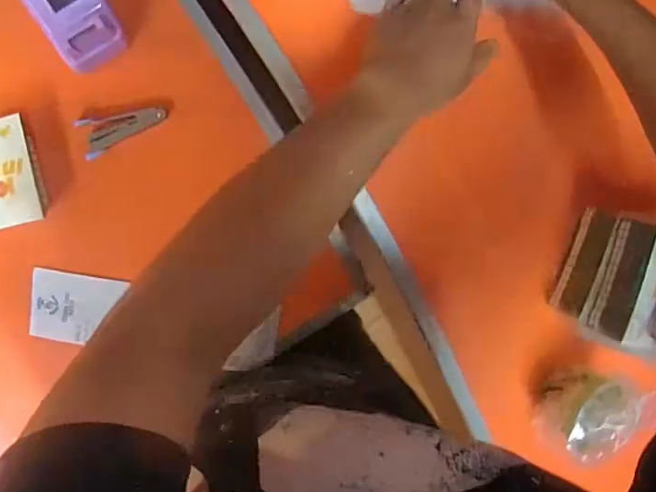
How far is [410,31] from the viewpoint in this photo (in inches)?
16.33

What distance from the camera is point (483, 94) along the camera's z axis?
0.546 metres

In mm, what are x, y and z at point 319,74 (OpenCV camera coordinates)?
(-4, -151, 493)

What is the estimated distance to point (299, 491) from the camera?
0.314 metres

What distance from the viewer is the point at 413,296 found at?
0.564m

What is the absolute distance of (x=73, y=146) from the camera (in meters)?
0.553

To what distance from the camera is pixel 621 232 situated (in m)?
0.513

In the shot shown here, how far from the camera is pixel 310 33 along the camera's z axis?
18.93 inches

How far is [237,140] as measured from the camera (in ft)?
1.909

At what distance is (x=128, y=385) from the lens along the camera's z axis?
266 mm
